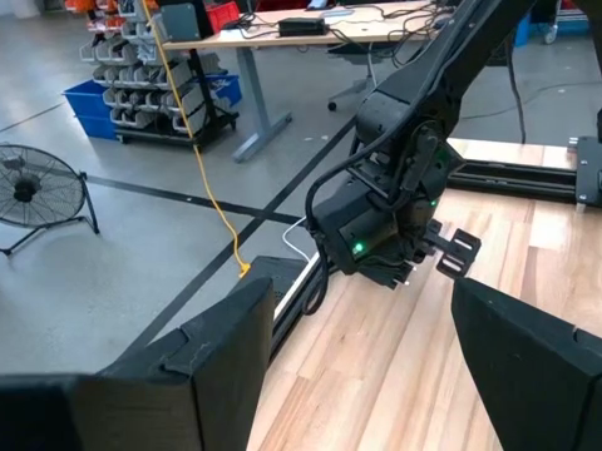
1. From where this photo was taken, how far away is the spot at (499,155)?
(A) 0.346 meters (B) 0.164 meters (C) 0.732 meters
(C) 0.732 meters
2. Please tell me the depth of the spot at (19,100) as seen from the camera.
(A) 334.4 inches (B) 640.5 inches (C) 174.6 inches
(C) 174.6 inches
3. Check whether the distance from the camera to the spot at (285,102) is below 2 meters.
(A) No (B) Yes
(A) No
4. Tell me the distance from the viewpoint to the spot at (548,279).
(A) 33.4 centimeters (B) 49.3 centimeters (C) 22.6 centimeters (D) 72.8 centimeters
(B) 49.3 centimeters
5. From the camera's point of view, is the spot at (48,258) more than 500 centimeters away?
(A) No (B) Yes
(A) No
